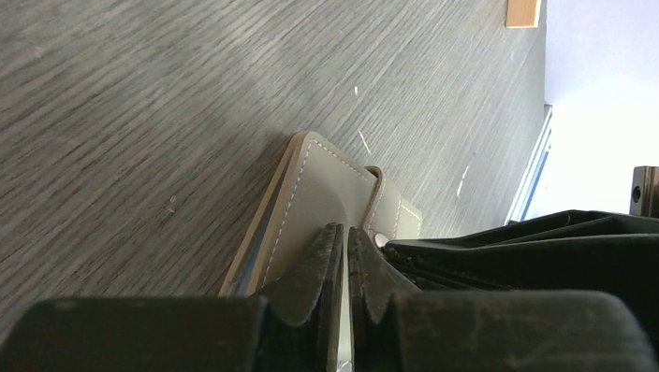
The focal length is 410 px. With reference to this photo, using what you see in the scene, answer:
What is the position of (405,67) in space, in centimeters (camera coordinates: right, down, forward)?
(3.9, -6.1, 20.4)

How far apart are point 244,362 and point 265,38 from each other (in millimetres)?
114

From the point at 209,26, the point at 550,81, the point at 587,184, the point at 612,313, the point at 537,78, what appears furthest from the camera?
the point at 587,184

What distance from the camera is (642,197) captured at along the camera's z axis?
0.13 metres

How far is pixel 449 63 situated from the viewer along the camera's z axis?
0.25 metres

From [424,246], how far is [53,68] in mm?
116

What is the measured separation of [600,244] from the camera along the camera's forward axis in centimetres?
9.0

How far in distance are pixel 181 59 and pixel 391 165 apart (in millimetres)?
127

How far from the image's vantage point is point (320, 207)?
0.14 meters

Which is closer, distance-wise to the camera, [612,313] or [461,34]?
[612,313]

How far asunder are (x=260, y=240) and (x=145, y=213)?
43mm

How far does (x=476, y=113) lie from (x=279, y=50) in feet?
0.71

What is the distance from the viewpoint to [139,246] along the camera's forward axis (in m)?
0.11

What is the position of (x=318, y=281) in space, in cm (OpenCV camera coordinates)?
(-0.2, 2.1, 8.9)

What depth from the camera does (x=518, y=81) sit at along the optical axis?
0.39 metres

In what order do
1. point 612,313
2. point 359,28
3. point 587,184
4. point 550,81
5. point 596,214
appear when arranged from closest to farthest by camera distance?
point 612,313 < point 596,214 < point 359,28 < point 550,81 < point 587,184

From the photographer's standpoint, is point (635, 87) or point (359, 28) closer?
point (359, 28)

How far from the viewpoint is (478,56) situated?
0.29 meters

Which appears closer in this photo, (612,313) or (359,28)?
(612,313)

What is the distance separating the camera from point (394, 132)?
0.21 m

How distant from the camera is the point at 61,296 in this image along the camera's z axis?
0.10m

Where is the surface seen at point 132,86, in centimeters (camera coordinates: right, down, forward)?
(-4.7, -2.4, 9.9)
